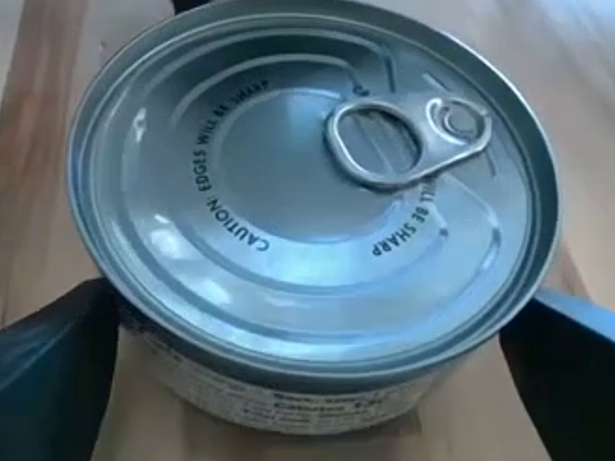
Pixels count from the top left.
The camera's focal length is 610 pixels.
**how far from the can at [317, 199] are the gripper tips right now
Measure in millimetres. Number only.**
22

